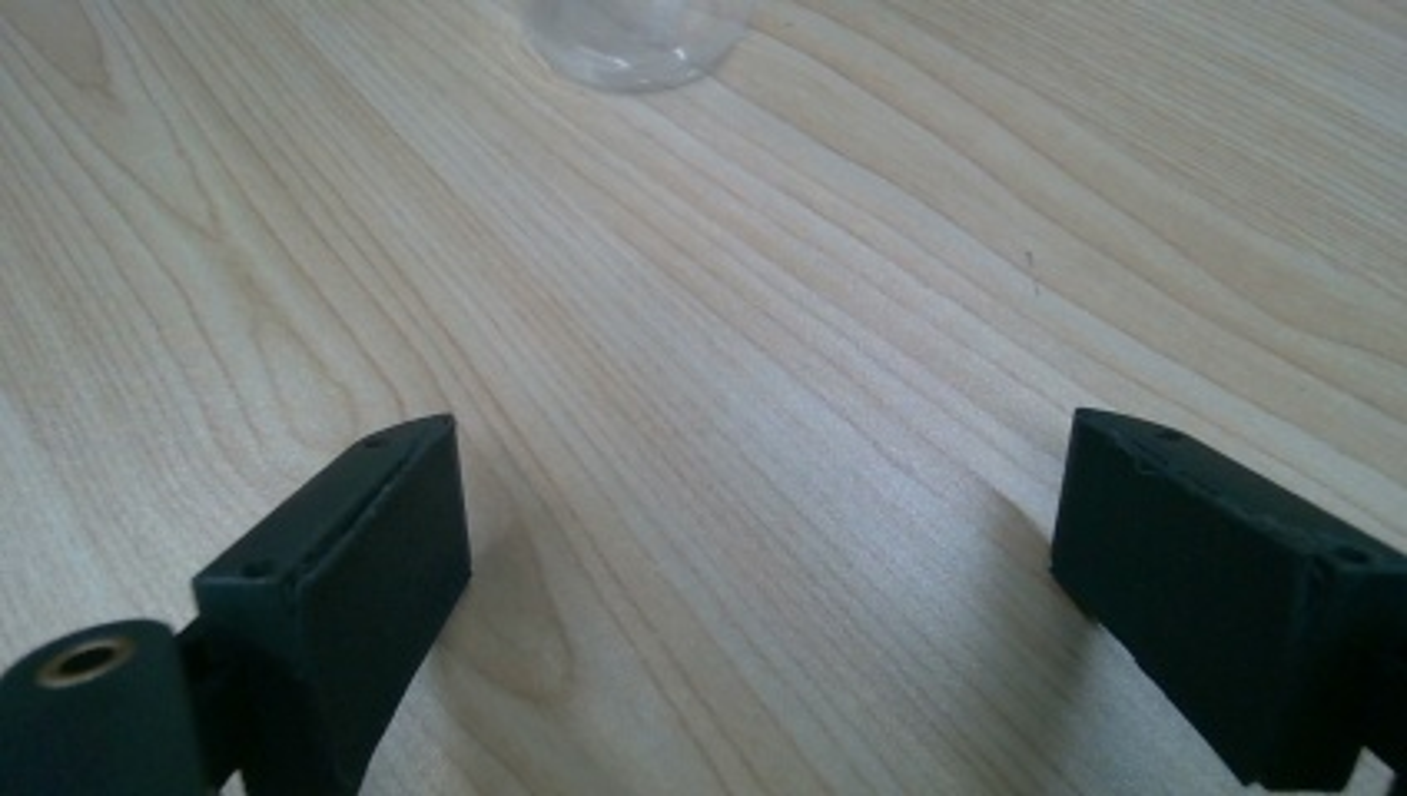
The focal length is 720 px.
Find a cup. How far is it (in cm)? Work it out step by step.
Location: (632, 38)
Edge pixels: (535, 48), (731, 48)
Size in pixels = 731 - 535 = 196 px
Real size ≈ 4.2 cm
Distance from the camera = focal length × real size / size in pixels = 720 × 4.2 / 196 = 15.4 cm
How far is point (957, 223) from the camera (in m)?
0.130
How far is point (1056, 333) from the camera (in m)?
0.119
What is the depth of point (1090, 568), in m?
0.086
